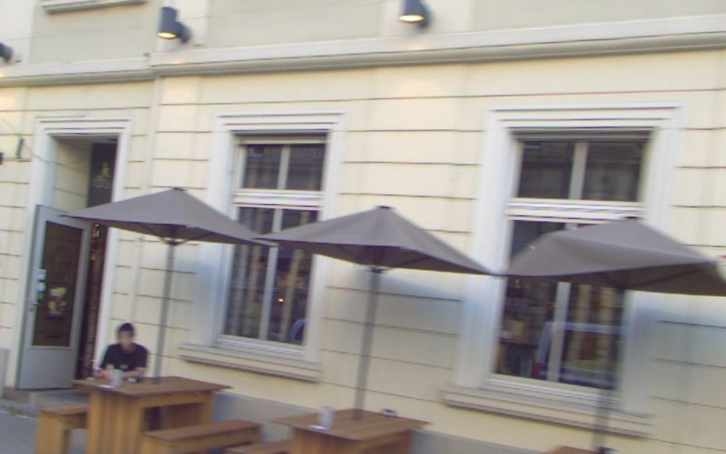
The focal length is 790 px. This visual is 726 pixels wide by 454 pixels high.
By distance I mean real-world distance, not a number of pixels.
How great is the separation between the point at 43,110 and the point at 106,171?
1.03 metres

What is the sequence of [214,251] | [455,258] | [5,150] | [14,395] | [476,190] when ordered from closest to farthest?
[455,258] < [476,190] < [214,251] < [14,395] < [5,150]

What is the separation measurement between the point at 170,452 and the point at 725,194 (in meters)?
4.82

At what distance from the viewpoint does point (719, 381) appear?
6.19m

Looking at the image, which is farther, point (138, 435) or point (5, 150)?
point (5, 150)

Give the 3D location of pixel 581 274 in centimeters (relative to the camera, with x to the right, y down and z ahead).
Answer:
(143, 31, 536)

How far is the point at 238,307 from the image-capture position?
8825 mm

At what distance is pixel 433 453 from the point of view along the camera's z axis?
697cm

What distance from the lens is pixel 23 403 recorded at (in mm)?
9355

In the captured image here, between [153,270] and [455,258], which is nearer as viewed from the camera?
[455,258]

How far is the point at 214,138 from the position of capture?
8.61 m

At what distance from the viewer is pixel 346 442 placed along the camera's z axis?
19.1 ft

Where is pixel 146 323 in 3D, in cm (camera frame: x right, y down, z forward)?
(-242, 103, 862)

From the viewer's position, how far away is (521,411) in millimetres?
6667

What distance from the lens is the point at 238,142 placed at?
864 centimetres

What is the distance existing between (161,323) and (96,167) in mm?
2882

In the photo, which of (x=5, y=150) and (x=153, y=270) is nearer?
(x=153, y=270)

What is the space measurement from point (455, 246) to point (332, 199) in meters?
1.35

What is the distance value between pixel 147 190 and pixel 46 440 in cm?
309

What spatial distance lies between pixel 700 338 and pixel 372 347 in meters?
2.71

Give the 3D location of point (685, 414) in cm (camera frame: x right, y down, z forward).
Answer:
(251, 141, 625)

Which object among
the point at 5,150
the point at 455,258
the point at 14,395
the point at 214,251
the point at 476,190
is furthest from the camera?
the point at 5,150

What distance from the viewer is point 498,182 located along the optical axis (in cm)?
721
